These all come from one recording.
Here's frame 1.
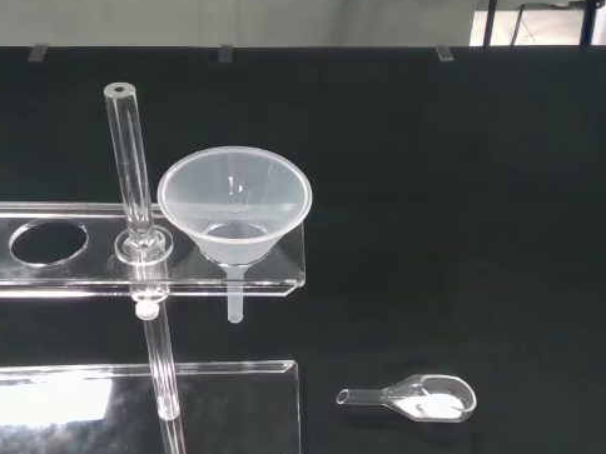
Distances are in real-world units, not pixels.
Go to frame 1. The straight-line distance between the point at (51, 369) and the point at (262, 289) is 25.7 cm.
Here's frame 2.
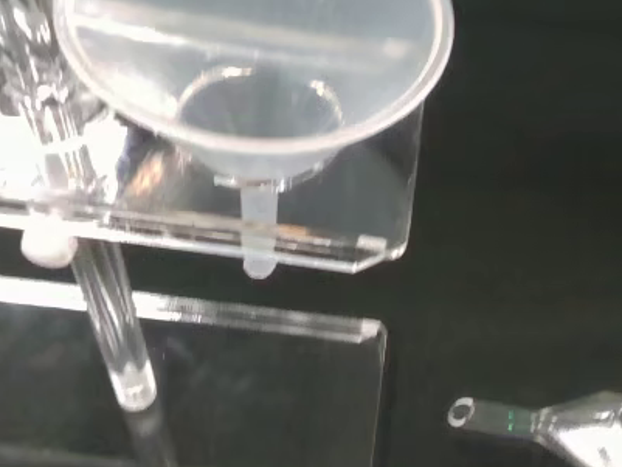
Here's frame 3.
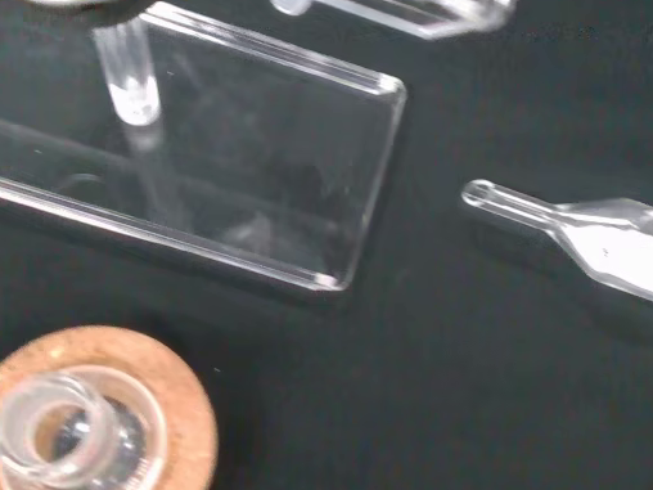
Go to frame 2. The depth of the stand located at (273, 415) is 39.0 cm.
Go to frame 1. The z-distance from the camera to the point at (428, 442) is 57.1 cm.
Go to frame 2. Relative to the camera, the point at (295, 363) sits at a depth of 40.4 cm.
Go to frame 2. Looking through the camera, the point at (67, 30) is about 21.3 cm away.
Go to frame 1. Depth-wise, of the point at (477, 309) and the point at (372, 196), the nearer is the point at (477, 309).
